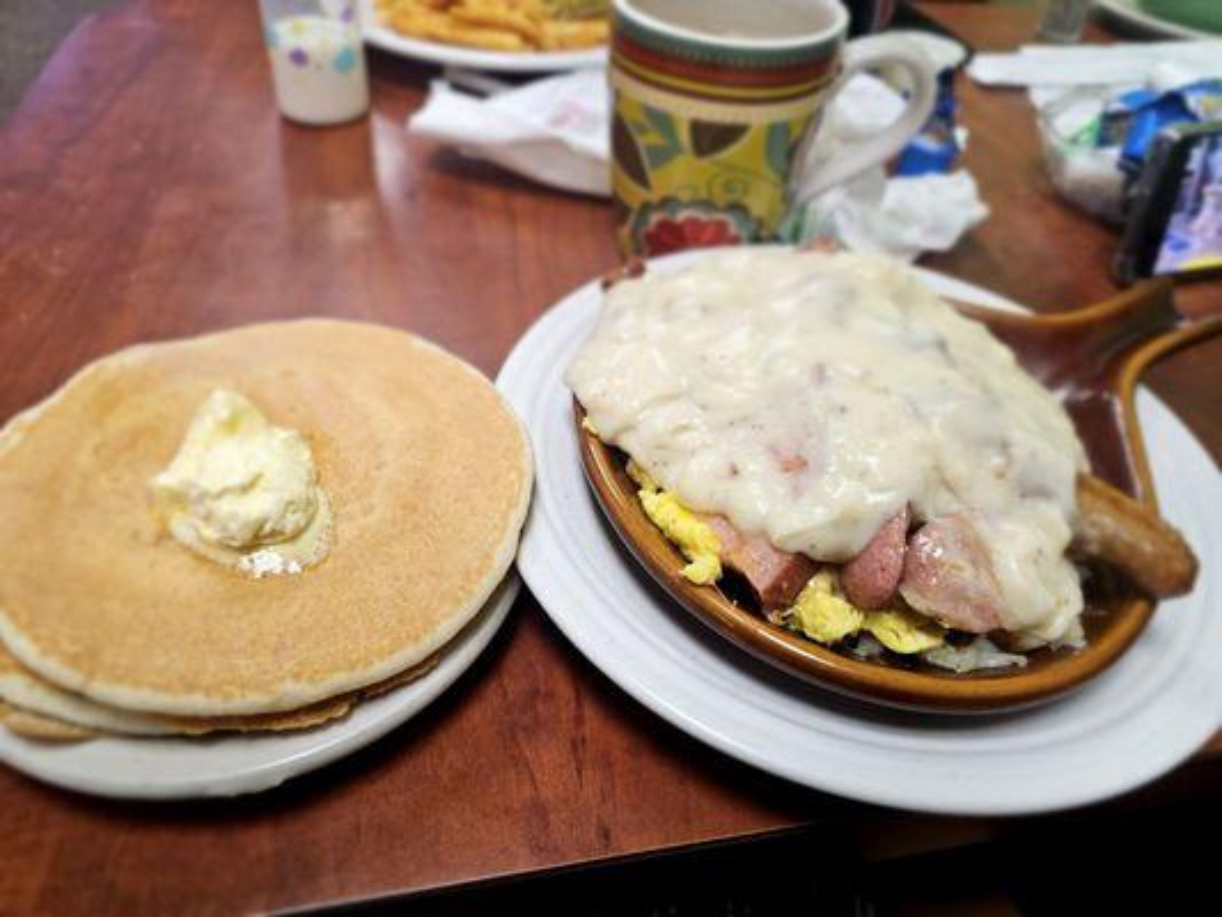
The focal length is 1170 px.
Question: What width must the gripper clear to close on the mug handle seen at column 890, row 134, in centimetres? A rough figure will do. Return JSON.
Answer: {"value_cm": 4}

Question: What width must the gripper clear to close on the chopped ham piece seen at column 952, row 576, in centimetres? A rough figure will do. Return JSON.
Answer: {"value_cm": 3}

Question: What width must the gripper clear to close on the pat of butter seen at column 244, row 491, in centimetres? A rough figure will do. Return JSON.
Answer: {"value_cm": 4}

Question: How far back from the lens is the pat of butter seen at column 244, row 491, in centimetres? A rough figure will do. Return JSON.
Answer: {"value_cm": 31}

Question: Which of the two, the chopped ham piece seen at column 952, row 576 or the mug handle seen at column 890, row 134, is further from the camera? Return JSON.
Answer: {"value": "mug handle"}

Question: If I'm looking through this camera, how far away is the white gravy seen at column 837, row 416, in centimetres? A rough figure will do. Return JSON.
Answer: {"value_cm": 31}

